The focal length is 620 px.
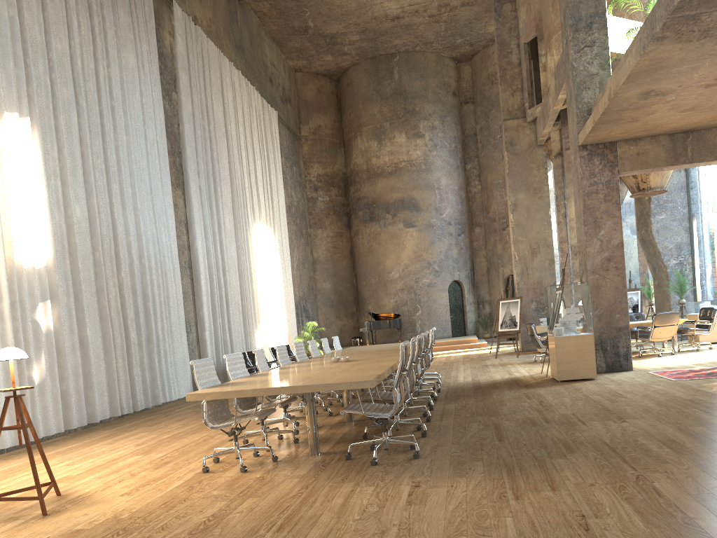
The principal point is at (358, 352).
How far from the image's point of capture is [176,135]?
1350cm

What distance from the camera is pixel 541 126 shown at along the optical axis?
631 inches

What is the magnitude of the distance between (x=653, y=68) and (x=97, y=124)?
27.3 feet

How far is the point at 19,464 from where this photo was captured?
687 cm

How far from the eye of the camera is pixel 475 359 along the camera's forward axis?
16.3 metres

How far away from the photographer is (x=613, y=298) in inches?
409

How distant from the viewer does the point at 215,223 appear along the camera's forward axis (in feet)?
48.3

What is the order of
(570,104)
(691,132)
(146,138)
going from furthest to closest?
(146,138) > (570,104) > (691,132)

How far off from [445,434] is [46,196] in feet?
21.6

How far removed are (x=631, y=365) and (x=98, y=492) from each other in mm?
8636

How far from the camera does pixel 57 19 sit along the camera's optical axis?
9.35 meters

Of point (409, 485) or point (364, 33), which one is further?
point (364, 33)

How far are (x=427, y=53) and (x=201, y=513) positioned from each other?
23845 millimetres

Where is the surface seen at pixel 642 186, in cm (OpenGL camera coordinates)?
(662, 386, -1435)

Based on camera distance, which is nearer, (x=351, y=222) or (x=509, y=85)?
(x=509, y=85)

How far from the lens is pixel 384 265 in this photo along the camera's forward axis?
24640 millimetres

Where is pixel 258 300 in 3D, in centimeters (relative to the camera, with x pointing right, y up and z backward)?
(-284, 146, -1751)

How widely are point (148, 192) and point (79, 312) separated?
134 inches

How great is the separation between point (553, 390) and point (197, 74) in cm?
1122

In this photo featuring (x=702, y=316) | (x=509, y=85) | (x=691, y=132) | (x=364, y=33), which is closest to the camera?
(x=691, y=132)

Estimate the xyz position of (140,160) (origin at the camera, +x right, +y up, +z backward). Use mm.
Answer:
(-4068, 3569, -11476)

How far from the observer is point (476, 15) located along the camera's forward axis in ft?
70.4

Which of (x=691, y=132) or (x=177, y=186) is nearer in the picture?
(x=691, y=132)
